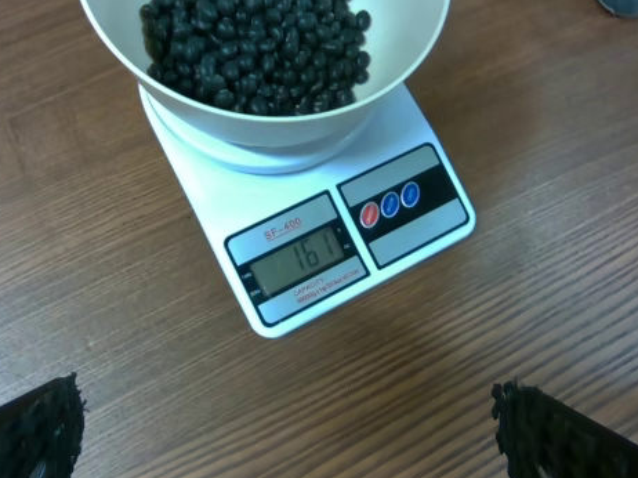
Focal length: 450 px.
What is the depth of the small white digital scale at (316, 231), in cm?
27.3
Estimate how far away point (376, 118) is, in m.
0.272
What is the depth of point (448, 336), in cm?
27.3
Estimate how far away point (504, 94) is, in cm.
31.5
